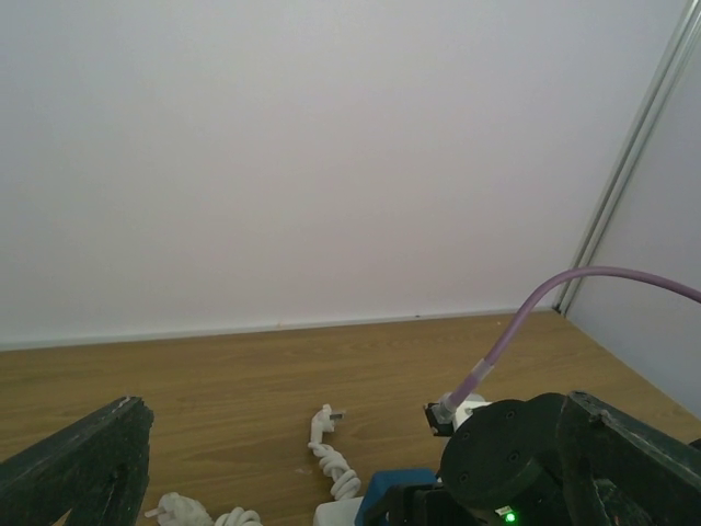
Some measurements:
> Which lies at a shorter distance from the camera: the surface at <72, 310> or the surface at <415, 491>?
The surface at <415, 491> is in front.
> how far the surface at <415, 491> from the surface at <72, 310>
Best guess: 54.0 centimeters.
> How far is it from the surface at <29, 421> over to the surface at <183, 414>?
About 15.9 centimeters apart.
